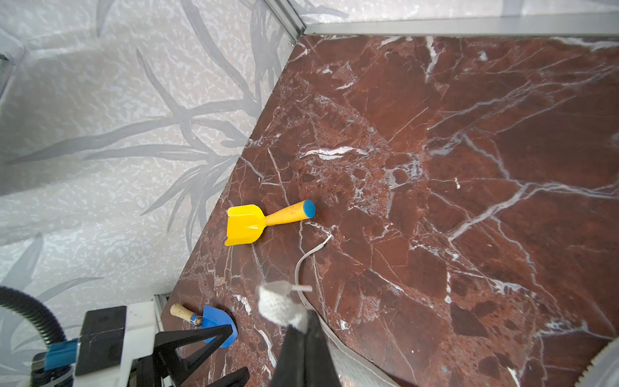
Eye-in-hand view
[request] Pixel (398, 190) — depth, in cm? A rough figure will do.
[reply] 27 cm.
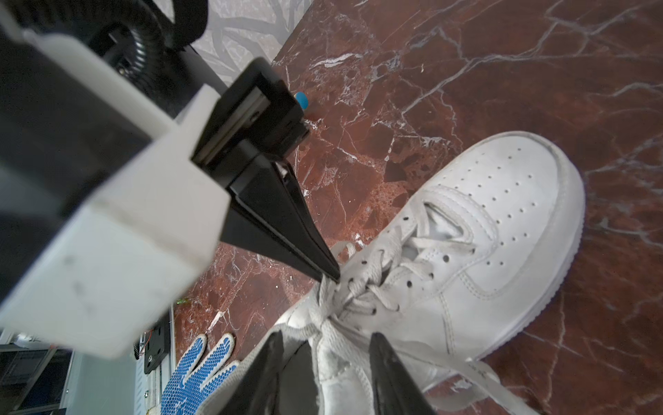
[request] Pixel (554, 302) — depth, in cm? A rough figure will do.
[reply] 15 cm.
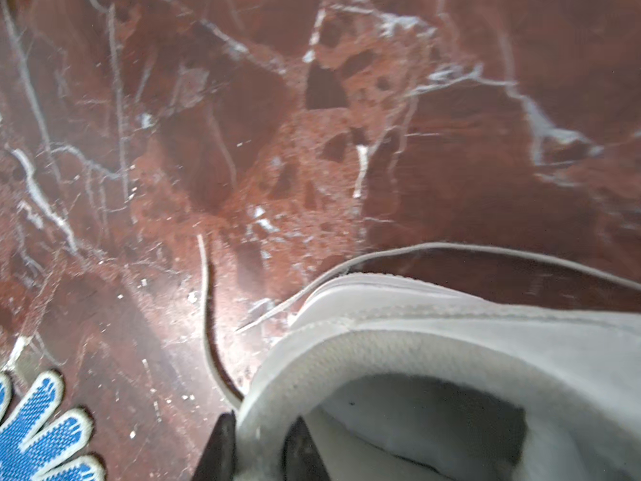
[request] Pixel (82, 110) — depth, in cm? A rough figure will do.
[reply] 23 cm.
